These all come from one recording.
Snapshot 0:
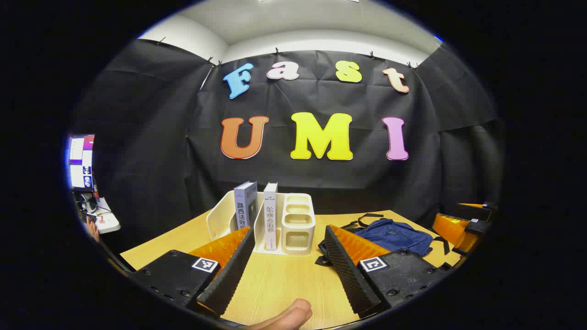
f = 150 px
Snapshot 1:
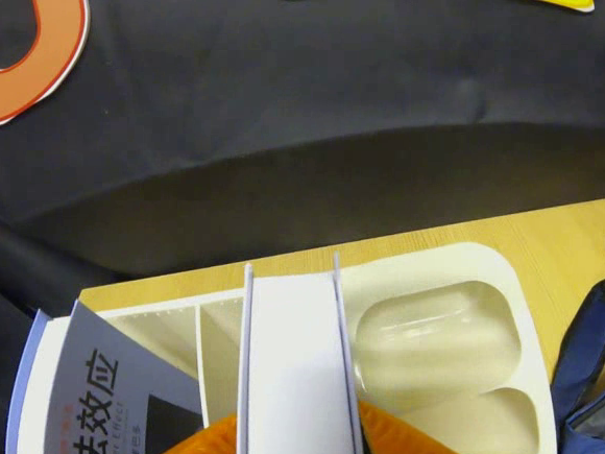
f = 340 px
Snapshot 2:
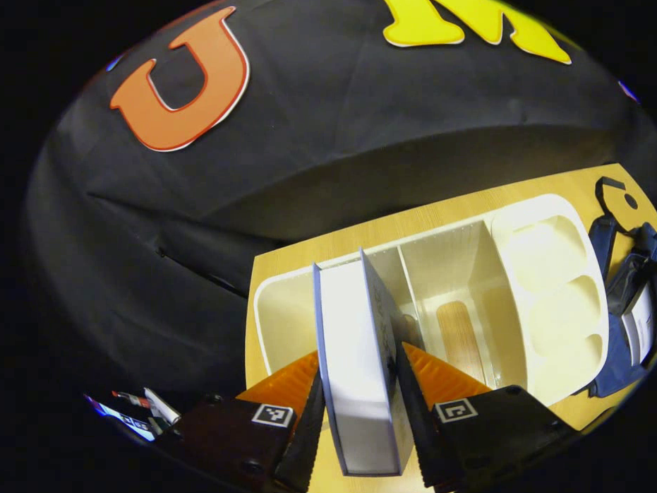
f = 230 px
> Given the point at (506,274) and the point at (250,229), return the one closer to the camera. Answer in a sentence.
Between the point at (250,229) and the point at (506,274), the nearer to the camera turns out to be the point at (506,274).
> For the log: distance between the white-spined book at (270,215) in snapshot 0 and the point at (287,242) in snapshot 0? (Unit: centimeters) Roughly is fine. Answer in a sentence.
Between the white-spined book at (270,215) in snapshot 0 and the point at (287,242) in snapshot 0, the distance is 11 cm.
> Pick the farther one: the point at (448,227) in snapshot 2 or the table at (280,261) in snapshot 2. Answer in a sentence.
Comparing how far the point at (448,227) in snapshot 2 and the table at (280,261) in snapshot 2 are from the camera, the farther is the table at (280,261) in snapshot 2.
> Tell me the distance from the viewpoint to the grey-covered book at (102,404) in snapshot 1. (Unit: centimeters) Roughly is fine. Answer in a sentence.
The distance from the camera to the grey-covered book at (102,404) in snapshot 1 is 11 cm.
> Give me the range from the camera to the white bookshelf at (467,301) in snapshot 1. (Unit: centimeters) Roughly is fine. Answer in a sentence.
Looking through the camera, the white bookshelf at (467,301) in snapshot 1 is about 17 cm away.
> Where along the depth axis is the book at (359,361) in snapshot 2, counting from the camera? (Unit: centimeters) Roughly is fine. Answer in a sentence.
The book at (359,361) in snapshot 2 lies at roughly 10 cm from the camera.
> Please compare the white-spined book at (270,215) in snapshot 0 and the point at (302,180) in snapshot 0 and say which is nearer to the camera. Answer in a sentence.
Checking the white-spined book at (270,215) in snapshot 0 against the point at (302,180) in snapshot 0, the one with less depth is the white-spined book at (270,215) in snapshot 0.
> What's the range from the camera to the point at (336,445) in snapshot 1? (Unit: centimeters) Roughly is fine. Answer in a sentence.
The point at (336,445) in snapshot 1 has a depth from the camera of 9 cm.
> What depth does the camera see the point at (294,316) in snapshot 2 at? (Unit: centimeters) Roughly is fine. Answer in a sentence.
Seen from the camera, the point at (294,316) in snapshot 2 lies at a depth of 25 cm.
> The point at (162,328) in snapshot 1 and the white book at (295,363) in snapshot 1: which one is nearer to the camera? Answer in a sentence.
Depth-wise, of the point at (162,328) in snapshot 1 and the white book at (295,363) in snapshot 1, the nearer is the white book at (295,363) in snapshot 1.
